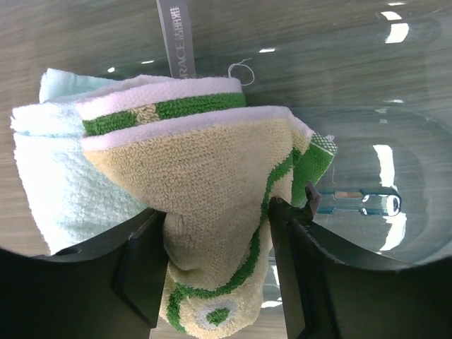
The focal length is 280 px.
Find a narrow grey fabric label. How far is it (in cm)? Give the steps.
Location: (173, 10)
Opposite edges: (164, 40), (192, 35)
Span in the image = sqrt((192 - 164)^2 + (40 - 35)^2) = 28 px
Real span ≈ 1.5 cm
Distance = focal length * real span / span in the image = 280 * 1.5 / 28 = 15.0 cm
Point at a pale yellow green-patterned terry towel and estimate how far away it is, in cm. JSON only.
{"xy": [206, 158], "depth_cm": 10.3}
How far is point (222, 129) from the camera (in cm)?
10.2
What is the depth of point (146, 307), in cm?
9.7
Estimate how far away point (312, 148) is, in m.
0.133
